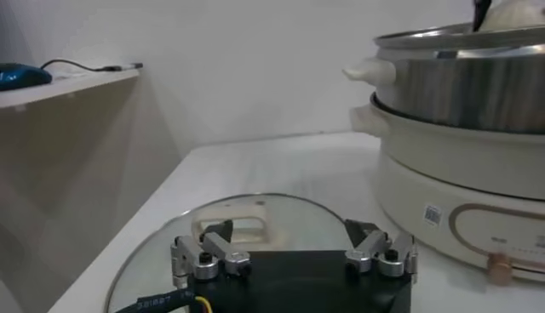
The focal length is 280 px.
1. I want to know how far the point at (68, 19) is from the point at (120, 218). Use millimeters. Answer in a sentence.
The distance separating the point at (68, 19) and the point at (120, 218) is roughly 533 mm.
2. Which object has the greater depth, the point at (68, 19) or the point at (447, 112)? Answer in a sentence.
Looking at the point at (68, 19) and the point at (447, 112), the one further back is the point at (68, 19).
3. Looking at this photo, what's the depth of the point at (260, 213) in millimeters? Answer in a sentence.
From the viewpoint of this photo, the point at (260, 213) is 299 mm away.
